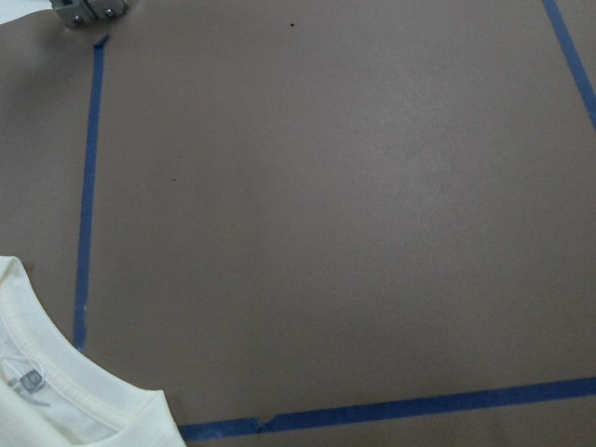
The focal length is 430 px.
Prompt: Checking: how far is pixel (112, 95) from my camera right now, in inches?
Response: 15.3 inches.

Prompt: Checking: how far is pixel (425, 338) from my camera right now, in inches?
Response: 11.0 inches.

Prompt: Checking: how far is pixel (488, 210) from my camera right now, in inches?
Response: 11.9 inches.

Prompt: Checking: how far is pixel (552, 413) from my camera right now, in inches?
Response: 10.0 inches.

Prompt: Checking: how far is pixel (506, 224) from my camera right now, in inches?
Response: 11.7 inches.

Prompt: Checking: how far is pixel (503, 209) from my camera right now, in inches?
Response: 11.9 inches.

